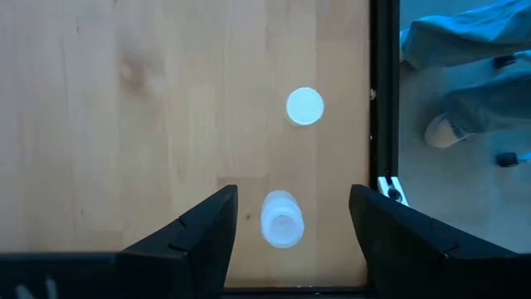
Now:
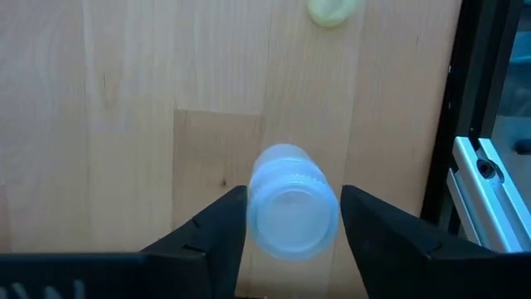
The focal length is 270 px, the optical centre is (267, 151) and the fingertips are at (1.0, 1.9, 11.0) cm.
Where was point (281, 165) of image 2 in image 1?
[276, 202]
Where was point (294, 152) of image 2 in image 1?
[283, 195]
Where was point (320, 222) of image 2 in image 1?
[296, 231]
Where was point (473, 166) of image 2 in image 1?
[386, 193]
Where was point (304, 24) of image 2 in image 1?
[285, 126]
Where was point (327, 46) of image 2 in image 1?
[298, 136]
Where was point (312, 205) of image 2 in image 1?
[292, 223]
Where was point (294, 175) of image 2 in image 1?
[283, 210]
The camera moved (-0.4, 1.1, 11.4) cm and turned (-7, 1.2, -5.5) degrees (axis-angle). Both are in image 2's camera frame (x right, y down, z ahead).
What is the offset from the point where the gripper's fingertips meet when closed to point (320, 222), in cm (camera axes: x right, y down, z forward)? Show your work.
In image 1: (296, 231)
Lens distortion: small
With the camera's turn undone = (296, 231) rotated by (7, -1.2, 5.5) degrees = (284, 198)
Shift in x = 284 - 320 = -36 px
Pixels from centre = 284 - 267 = 17 px
Depth = (focal length * move right - pixels from centre * move ahead) / shift = (270 * (-0.4) - 17 * 11.4) / (-36) = (-108 - 193.8) / (-36) = -301.8 / (-36) = 8.4 cm
Right of the camera = (x - centre x) * depth / focal length = (320 - 267) * 8.4 / 270 = 1.6 cm
Down from the camera = (y - centre y) * depth / focal length = (222 - 151) * 8.4 / 270 = 2.2 cm
From the fingertips = (right, down, depth) - fingertips = (1.6, 2.2, 8.4) - (1.0, 1.9, 11.0) = (0.6, 0.3, -2.6) cm
Between the fingers? maybe
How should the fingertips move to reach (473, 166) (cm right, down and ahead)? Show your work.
In image 1: (386, 193)
Lens distortion: small
With the camera's turn undone = (386, 193) rotated by (7, -1.2, 5.5) degrees = (375, 170)
Shift in x = 375 - 473 = -98 px
Pixels from centre = 375 - 267 = 108 px
Depth = (focal length * move right - pixels from centre * move ahead) / shift = (270 * (-0.4) - 108 * 11.4) / (-98) = (-108 - 1231.2) / (-98) = -1339.2 / (-98) = 13.7 cm
Right of the camera ~ 10.6 cm
Down from the camera ~ 0.8 cm
From the fingertips = (right, down, depth) - fingertips = (10.6, 0.8, 13.7) - (1.0, 1.9, 11.0) = (9.6, -1.1, 2.7) cm
Between the fingers? no
